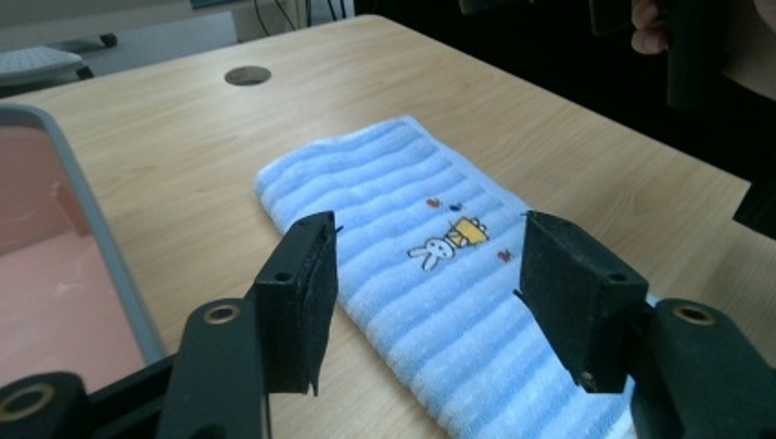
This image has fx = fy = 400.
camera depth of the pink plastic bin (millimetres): 224
